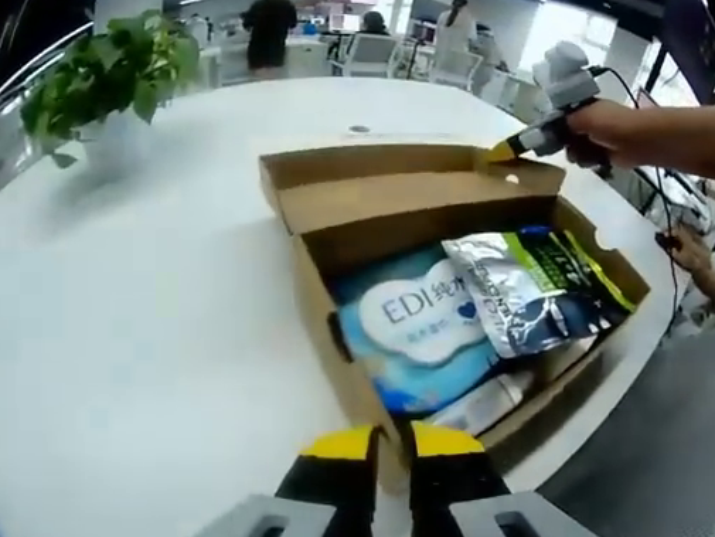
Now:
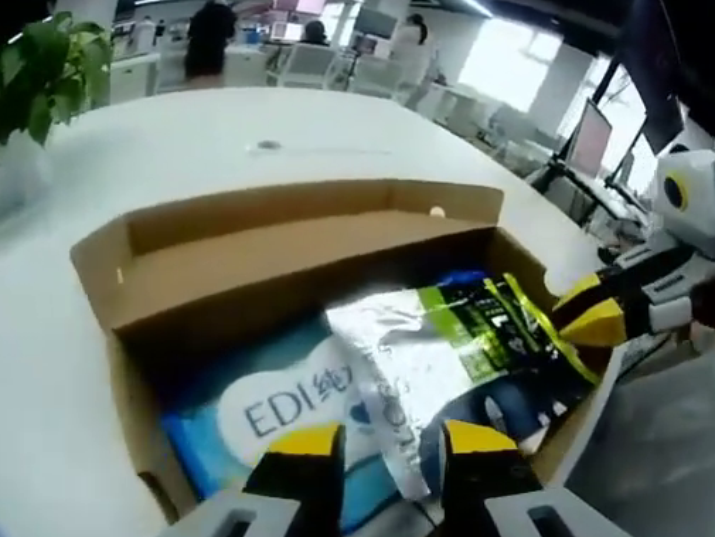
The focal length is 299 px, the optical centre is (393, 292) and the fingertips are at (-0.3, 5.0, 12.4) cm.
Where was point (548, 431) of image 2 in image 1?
[597, 338]
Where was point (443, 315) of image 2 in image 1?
[520, 251]
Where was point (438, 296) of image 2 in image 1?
[516, 239]
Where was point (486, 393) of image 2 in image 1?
[552, 301]
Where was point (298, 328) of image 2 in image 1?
[418, 252]
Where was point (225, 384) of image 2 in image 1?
[366, 287]
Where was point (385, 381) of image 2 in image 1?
[483, 287]
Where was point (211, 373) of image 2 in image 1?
[354, 279]
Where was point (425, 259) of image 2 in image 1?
[506, 213]
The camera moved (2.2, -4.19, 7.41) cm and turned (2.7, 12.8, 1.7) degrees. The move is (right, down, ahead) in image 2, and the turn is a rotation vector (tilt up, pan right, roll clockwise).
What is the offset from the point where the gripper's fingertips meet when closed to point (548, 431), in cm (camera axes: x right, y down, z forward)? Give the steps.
Match in image 1: (597, 338)
Lens distortion: too large to triangulate
Estimated depth ≈ 16.0 cm
Right of the camera ≈ 10.1 cm
Down from the camera ≈ 9.0 cm
Offset = (right, down, depth) − fingertips = (10.1, 9.0, 16.0) − (-0.3, 5.0, 12.4) = (10.4, 4.0, 3.6) cm
Would closing now pinch that exact spot? no
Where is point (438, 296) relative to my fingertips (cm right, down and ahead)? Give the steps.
Match in image 1: (516, 239)
Lens distortion: too large to triangulate
Estimated depth ≈ 20.3 cm
Right of the camera = (x − centre x) × depth ÷ focal length = (438 − 393) × 20.3 ÷ 299 = 3.1 cm
Down from the camera = (y − centre y) × depth ÷ focal length = (296 − 292) × 20.3 ÷ 299 = 0.3 cm
Offset = (right, down, depth) − fingertips = (3.1, 0.3, 20.3) − (-0.3, 5.0, 12.4) = (3.4, -4.7, 7.9) cm
Would closing now pinch that exact spot? no
